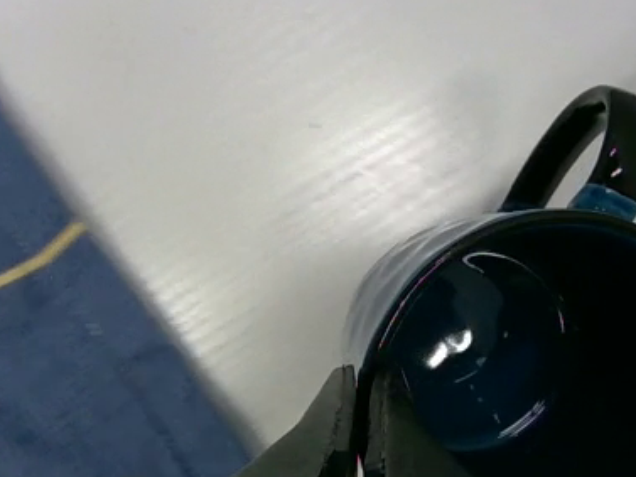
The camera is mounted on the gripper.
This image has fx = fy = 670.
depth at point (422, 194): 24.4 cm
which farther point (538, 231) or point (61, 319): point (61, 319)
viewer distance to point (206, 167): 24.6 cm
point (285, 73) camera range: 24.7 cm
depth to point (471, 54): 24.5 cm
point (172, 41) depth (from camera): 24.8 cm
